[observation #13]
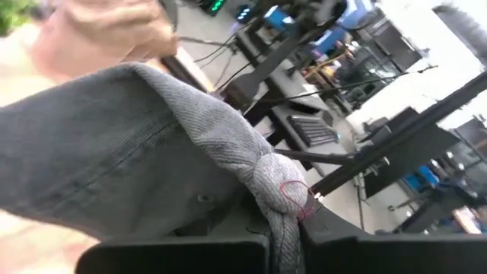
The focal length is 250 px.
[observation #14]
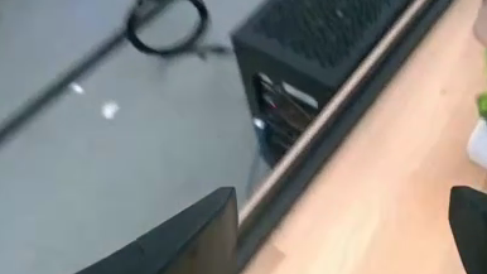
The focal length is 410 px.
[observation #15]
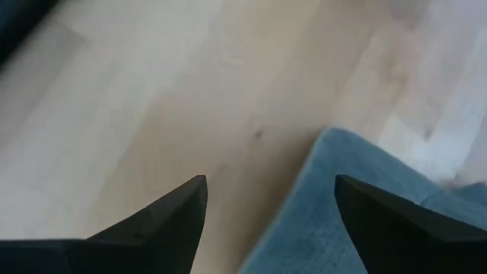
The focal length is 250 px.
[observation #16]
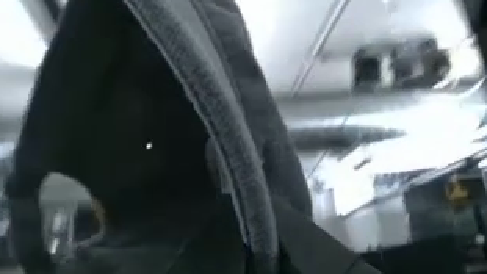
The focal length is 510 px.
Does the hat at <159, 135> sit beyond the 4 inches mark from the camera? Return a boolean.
true
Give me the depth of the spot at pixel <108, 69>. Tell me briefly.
Looks like 5.3 inches.
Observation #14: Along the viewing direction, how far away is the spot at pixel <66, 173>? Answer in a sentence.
The camera is 55.4 inches from the spot at pixel <66, 173>.
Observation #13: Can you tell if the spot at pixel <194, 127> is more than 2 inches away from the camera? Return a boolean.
true
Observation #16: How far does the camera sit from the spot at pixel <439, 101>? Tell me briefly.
Depth: 182.0 inches.
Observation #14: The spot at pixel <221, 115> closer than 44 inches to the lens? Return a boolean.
false
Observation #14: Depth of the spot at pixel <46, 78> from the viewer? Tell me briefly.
64.4 inches or so.
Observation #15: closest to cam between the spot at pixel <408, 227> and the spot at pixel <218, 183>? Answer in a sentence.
The spot at pixel <408, 227> is closest.
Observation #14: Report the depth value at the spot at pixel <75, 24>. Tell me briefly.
Approximately 69.6 inches.
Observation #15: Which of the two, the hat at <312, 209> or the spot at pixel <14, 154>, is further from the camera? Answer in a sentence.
It's the hat at <312, 209>.
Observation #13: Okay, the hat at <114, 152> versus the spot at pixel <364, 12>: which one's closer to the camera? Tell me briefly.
The hat at <114, 152>, by the look of it.
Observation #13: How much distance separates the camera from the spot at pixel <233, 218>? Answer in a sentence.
The camera is 2.6 inches from the spot at pixel <233, 218>.
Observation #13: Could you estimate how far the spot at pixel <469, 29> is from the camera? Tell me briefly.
117.8 inches, roughly.
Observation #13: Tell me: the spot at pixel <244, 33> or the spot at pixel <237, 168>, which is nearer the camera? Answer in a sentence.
The spot at pixel <237, 168> is closest.
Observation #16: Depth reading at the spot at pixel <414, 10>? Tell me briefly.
Estimated at 139.9 inches.
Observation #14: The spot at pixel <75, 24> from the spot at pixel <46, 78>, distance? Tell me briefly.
~11.0 inches
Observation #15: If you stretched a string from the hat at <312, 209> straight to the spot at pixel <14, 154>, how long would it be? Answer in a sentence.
My estimate is 6.5 inches.
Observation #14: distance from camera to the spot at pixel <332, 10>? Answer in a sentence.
The depth is 31.0 inches.
